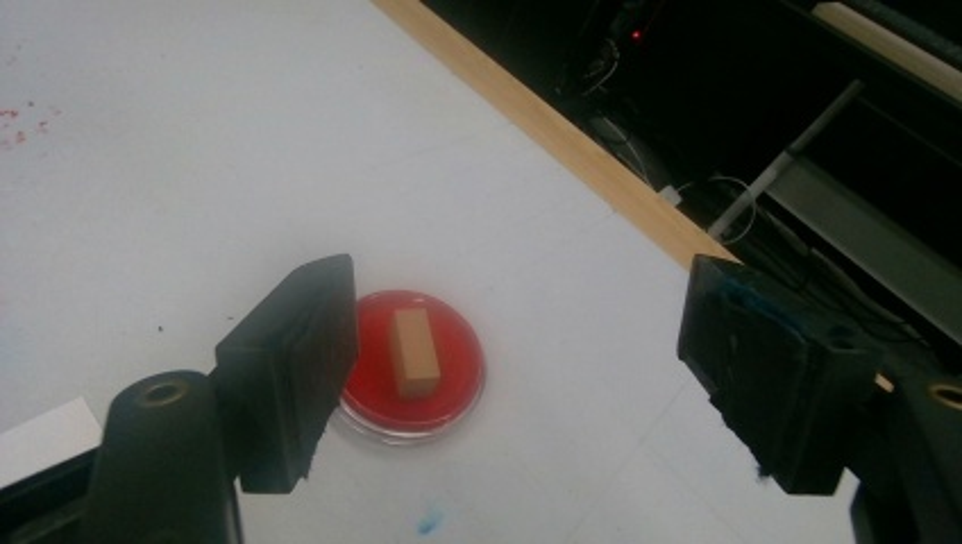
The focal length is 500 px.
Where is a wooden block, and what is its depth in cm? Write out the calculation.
Position in the image: (416, 352)
Edge pixels: (408, 310), (422, 395)
Span in the image = √((422 − 408)² + (395 − 310)²) = 86 px
Physical span ≈ 3.8 cm
Depth = focal length × physical span ÷ span in the image = 500 × 3.8 ÷ 86 = 22.1 cm
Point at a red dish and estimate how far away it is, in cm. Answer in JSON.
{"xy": [454, 368], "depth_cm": 24.0}
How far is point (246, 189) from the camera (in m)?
0.291
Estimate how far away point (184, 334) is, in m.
0.225
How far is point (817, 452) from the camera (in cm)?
6.9
